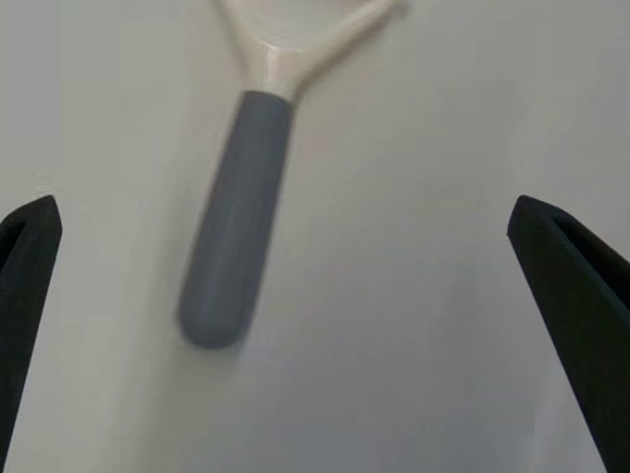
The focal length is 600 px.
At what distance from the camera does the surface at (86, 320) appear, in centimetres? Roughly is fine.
approximately 20 cm
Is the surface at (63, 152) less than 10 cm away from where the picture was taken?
no
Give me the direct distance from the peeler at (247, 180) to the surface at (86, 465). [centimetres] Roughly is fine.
approximately 12 cm
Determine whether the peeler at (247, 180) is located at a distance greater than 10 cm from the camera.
yes
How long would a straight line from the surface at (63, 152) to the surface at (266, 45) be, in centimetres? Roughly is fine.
approximately 8 cm
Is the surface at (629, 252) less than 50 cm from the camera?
yes
